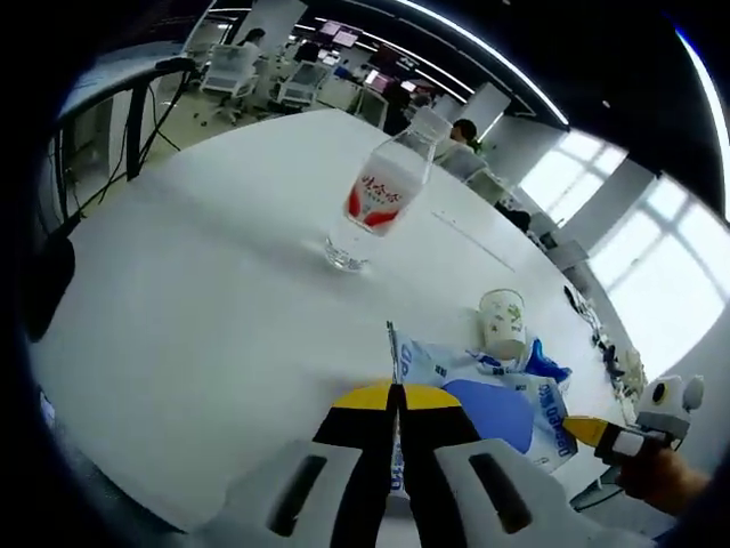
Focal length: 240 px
> how far between the white table at (207, 307) and the spot at pixel (521, 115)
6.81 m
> how far between the spot at pixel (430, 201) and the spot at pixel (324, 94)
4.91 m
> how far between the spot at pixel (245, 166) and the spot at pixel (505, 98)
6.28 m
> how far between the spot at pixel (422, 85) and the spot at pixel (483, 190)
4.00 m
> nearer the camera? the spot at pixel (245, 166) or the white table at (207, 307)
the white table at (207, 307)
> From this vantage point, how far off is the spot at pixel (521, 115)?
4.28 m
> Give me the range from the camera to the spot at pixel (505, 98).
3.96 m
